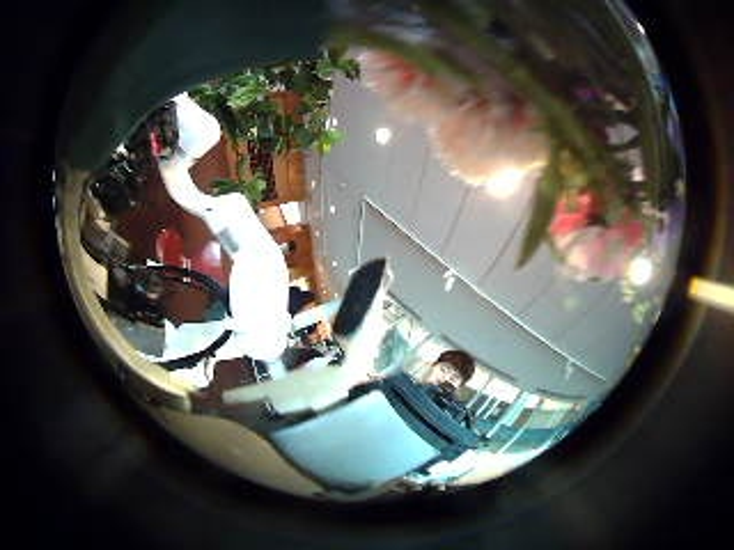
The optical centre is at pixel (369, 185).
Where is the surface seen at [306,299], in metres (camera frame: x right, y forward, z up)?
(-0.905, 2.103, -1.600)

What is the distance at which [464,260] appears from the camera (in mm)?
1601

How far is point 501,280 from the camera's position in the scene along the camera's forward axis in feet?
4.092

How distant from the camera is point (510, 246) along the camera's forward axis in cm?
118.2

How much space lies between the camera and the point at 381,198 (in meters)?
2.666

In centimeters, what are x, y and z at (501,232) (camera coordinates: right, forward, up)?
(114.6, 125.9, -40.4)

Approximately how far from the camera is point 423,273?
7.004 ft

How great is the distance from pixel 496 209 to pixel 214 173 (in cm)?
529.9

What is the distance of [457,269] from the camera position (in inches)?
65.97

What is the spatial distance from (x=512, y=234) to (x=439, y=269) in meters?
1.018

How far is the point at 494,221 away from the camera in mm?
1313

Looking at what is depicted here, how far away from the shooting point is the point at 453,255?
1.721m

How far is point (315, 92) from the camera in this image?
1304 mm

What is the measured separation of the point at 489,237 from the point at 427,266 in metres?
0.969

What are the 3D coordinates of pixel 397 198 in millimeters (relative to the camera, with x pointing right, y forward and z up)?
(386, 2378, -163)

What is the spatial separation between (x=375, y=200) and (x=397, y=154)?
906 mm
